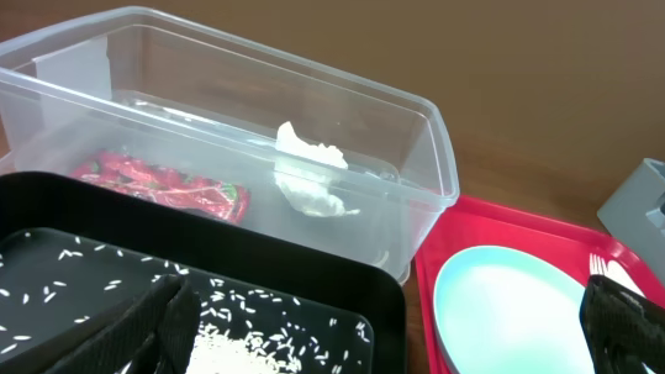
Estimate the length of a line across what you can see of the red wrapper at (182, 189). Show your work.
True size ≈ 12.7 cm
Edges: (84, 163), (246, 207)
Size in the image = √((246 - 84)² + (207 - 163)²) = 168 px
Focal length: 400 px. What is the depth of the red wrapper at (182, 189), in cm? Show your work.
Depth = focal length · true size / size in the image = 400 · 12.7 / 168 = 30.2 cm
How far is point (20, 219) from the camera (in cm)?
25.9
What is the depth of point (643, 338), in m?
0.072
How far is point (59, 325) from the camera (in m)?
0.222
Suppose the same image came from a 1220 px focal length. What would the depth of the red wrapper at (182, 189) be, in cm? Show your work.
Depth = focal length · true size / size in the image = 1220 · 12.7 / 168 = 92.2 cm
